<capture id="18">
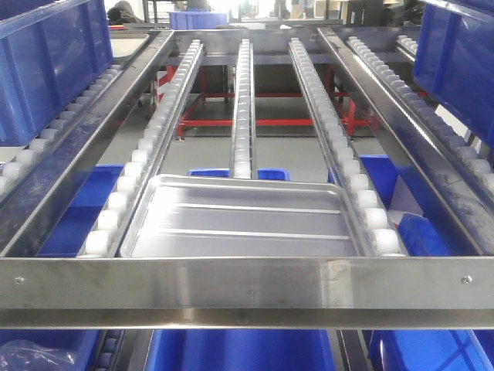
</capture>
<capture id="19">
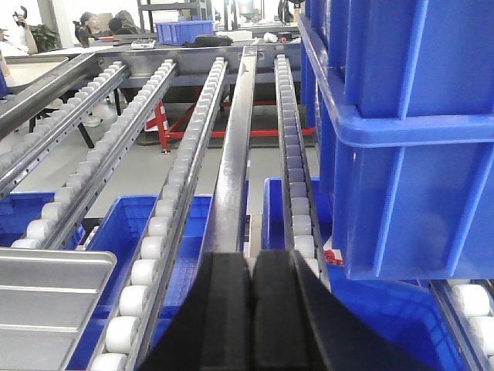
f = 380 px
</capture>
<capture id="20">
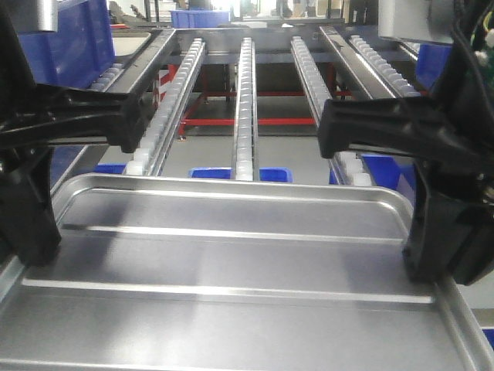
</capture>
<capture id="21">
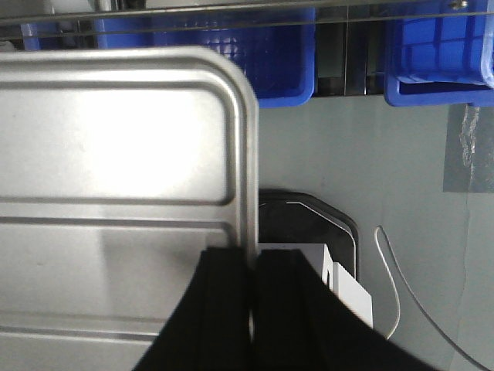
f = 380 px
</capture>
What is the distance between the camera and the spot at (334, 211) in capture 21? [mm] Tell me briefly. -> 908 mm.
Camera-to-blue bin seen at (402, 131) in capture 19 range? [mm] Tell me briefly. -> Looks like 260 mm.
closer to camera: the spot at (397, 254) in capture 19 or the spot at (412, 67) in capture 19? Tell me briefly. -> Going with the spot at (412, 67) in capture 19.
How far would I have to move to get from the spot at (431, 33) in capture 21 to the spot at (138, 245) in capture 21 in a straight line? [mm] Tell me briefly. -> Around 477 mm.
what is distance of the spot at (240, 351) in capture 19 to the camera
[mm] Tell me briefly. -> Looks like 73 mm.
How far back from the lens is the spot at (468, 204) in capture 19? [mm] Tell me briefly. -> That's 301 mm.
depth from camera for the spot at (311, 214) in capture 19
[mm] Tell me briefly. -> The depth is 472 mm.
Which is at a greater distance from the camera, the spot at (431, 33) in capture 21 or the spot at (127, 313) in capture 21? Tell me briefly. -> The farther one is the spot at (431, 33) in capture 21.
